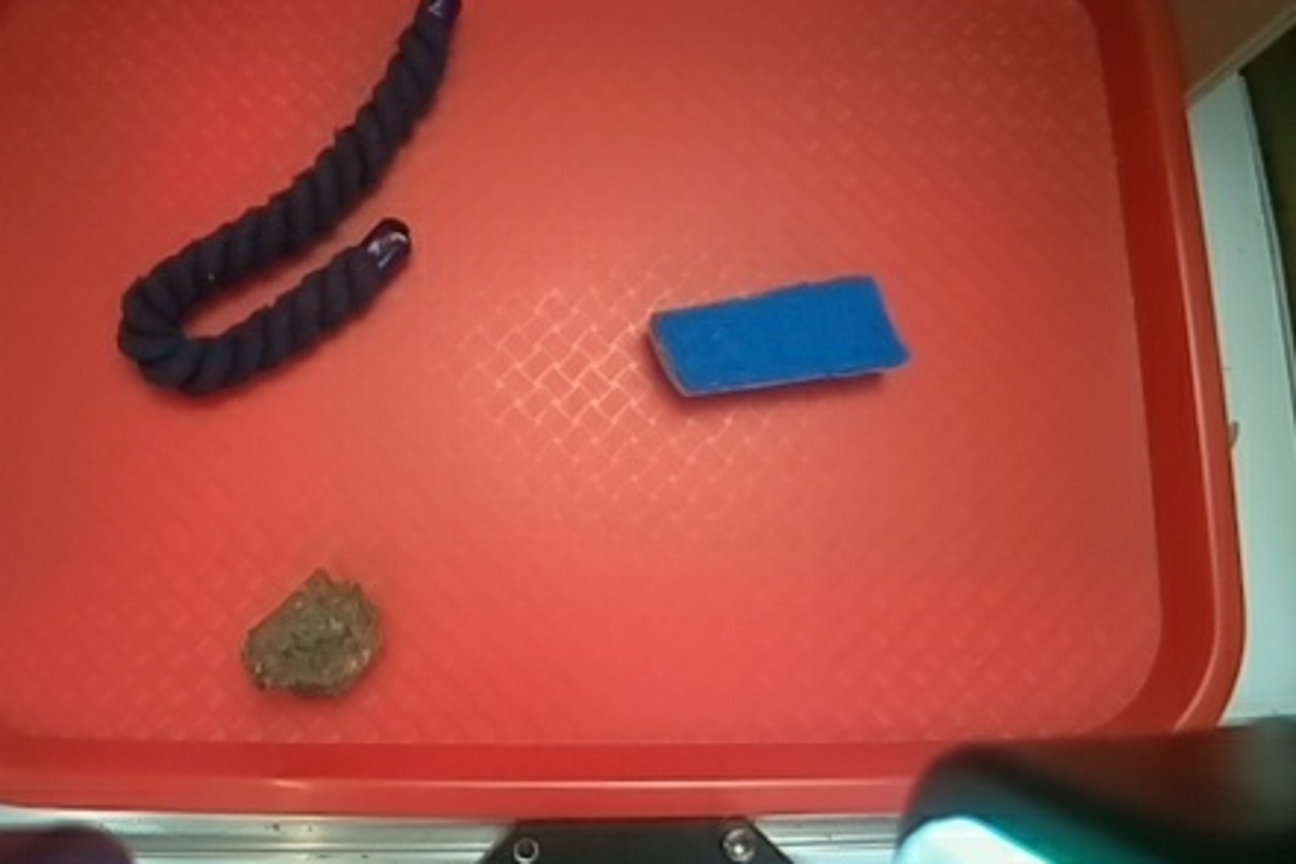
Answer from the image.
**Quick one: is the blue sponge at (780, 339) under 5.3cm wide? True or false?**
True

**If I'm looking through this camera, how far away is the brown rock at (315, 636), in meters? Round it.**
0.27m

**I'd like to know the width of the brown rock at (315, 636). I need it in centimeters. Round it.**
4cm

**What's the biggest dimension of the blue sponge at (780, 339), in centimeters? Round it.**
7cm

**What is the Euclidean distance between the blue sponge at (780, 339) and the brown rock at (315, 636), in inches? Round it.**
6in

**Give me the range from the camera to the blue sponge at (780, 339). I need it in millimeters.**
288mm

